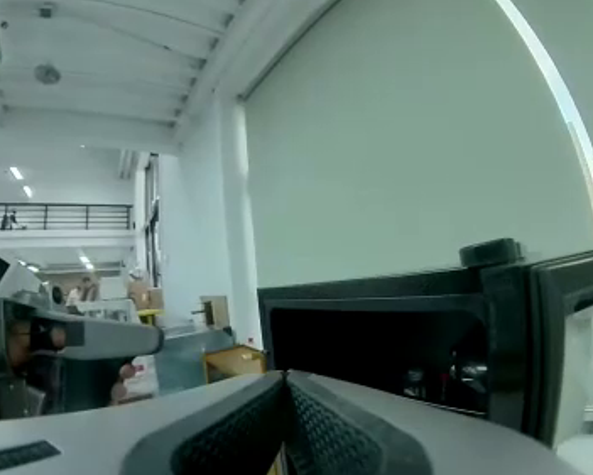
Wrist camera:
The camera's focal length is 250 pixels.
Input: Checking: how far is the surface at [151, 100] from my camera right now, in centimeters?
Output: 220.7 cm.
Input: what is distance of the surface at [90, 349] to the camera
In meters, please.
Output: 0.151 m.
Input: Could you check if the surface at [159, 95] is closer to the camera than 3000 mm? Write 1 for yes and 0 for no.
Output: 1
